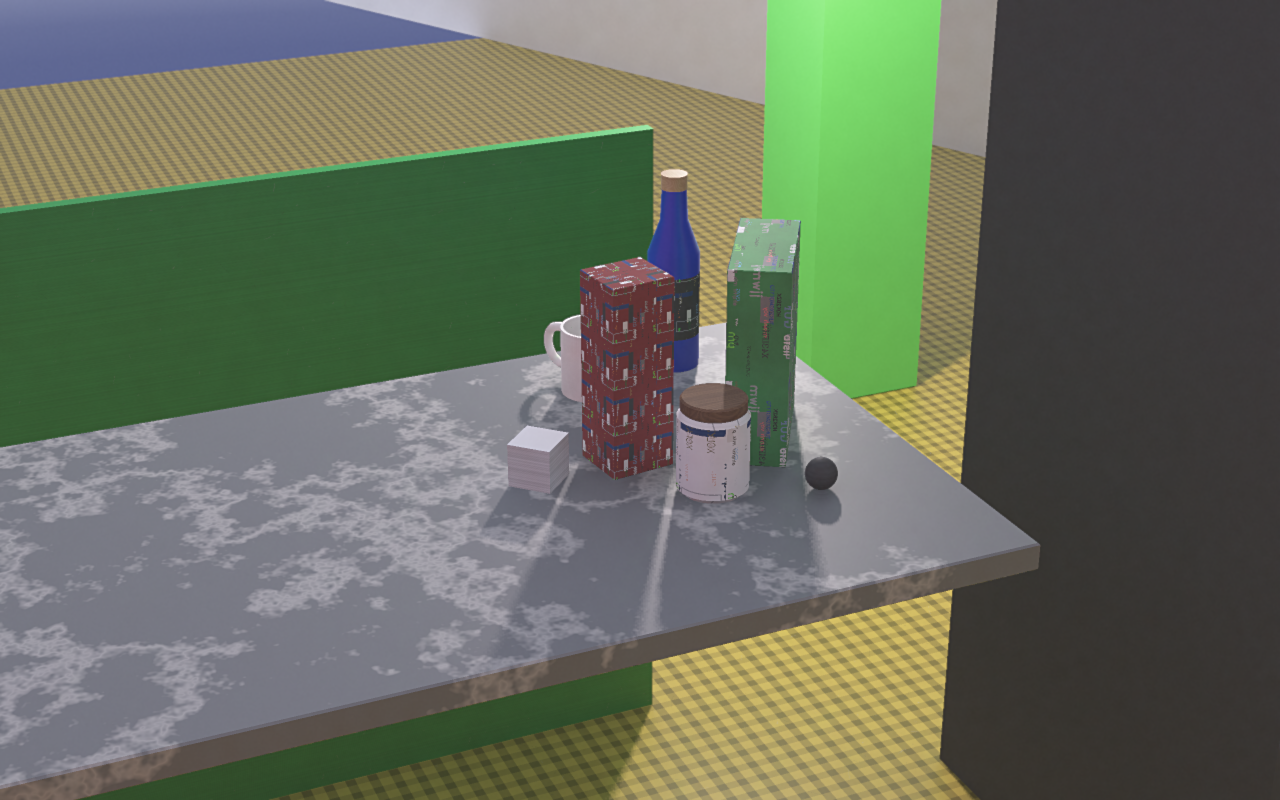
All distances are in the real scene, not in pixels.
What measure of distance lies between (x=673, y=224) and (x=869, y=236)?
1721 mm

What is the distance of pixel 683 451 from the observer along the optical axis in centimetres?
193.7

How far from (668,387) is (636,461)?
0.276ft

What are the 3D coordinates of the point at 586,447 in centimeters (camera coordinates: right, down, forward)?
(-5.6, 5.0, 203.6)

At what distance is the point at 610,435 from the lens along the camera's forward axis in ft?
6.504

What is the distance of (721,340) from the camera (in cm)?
233.3

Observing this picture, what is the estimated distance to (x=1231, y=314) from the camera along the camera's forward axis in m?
2.076

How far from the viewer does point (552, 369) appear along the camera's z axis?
2.255 metres

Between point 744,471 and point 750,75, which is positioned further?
point 750,75

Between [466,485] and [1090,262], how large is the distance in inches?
31.98

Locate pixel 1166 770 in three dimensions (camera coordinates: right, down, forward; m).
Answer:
(0.631, 0.444, 2.327)

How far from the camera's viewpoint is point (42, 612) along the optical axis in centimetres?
176.0

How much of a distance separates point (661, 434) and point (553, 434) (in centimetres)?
11.3

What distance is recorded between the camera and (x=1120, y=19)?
216.4 centimetres

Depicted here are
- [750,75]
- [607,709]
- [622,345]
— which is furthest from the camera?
[750,75]

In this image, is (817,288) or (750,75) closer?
(817,288)

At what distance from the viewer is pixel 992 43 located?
210.31 inches
